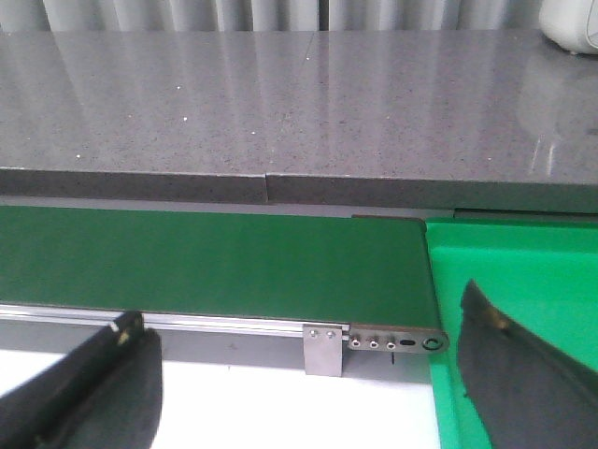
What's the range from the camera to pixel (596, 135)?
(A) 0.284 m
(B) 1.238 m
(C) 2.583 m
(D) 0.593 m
(D) 0.593 m
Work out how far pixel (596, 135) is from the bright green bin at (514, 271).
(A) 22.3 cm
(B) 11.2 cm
(A) 22.3 cm
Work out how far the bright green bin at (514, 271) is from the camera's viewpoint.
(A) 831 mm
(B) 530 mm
(B) 530 mm
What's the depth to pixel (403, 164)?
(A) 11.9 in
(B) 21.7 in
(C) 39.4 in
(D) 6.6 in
(B) 21.7 in
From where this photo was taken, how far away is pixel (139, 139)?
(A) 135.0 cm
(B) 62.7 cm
(B) 62.7 cm
